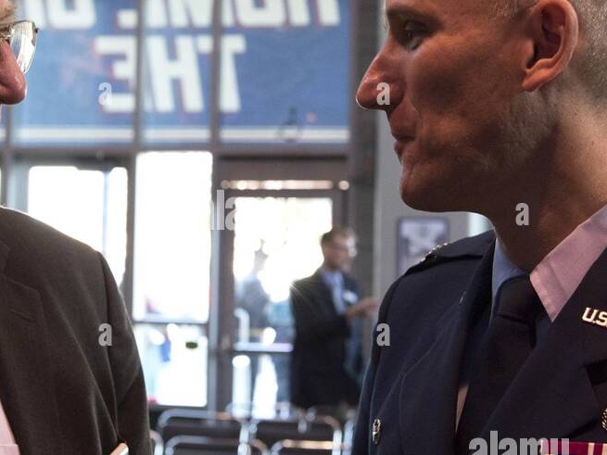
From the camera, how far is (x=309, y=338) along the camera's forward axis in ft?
28.5

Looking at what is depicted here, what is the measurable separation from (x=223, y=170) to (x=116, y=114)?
3.94 ft

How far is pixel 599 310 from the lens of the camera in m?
1.37

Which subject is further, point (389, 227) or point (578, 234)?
point (389, 227)

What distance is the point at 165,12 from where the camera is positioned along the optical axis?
37.0 ft

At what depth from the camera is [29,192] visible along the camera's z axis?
11352 millimetres

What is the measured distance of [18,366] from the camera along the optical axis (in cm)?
155

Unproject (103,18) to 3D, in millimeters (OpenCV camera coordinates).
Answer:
(-1966, -2056, 11295)

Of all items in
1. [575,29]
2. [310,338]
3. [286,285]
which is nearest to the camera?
[575,29]

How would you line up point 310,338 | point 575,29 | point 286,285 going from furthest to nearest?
1. point 286,285
2. point 310,338
3. point 575,29

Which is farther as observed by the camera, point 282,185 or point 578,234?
point 282,185

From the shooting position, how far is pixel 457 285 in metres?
1.65

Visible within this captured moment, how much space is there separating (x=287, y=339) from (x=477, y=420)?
30.9 ft

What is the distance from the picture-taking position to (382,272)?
9.99 m

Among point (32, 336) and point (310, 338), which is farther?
point (310, 338)

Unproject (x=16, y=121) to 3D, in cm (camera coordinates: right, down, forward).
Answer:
(-284, -104, 1129)

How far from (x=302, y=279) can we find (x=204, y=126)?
9.59ft

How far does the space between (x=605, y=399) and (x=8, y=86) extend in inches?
35.2

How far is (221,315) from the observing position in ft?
35.8

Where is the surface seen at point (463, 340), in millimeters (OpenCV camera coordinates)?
(205, 145, 1486)

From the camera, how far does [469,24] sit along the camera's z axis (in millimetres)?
1411

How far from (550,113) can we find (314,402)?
24.5ft

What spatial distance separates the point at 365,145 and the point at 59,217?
314cm
